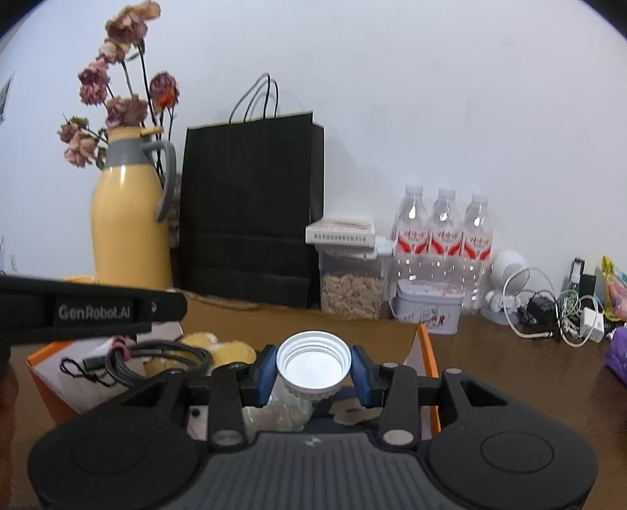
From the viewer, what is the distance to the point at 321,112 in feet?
1.618

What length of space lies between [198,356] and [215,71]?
0.613 metres

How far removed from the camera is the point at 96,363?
18.1 centimetres

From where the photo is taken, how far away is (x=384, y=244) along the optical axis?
1.363ft

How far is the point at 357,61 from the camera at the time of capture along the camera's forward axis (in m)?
0.446

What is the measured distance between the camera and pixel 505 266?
1.450 feet

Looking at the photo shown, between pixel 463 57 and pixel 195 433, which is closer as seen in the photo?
pixel 195 433

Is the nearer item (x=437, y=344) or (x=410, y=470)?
(x=410, y=470)

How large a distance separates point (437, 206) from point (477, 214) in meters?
0.078

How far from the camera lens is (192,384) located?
8.9 centimetres

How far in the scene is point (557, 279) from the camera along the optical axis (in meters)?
0.475

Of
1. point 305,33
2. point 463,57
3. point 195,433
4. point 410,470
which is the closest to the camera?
point 410,470

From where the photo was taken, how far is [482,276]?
47.1 cm

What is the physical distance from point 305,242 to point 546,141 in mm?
543

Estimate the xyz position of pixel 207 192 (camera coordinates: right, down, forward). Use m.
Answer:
(-0.189, -0.159, 0.474)

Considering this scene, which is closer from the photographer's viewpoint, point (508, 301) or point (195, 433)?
point (195, 433)

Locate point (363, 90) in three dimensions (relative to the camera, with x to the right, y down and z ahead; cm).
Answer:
(9.3, -36.8, 46.4)

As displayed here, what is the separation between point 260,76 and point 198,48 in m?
0.207

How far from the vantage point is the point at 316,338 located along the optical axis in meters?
0.145

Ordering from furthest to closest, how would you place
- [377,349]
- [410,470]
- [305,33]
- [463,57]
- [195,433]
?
[305,33] > [463,57] > [377,349] > [195,433] > [410,470]

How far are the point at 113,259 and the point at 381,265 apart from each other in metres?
0.407

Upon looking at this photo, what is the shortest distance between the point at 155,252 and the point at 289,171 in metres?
0.245

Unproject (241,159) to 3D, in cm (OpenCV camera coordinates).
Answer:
(-12.2, -20.5, 44.6)
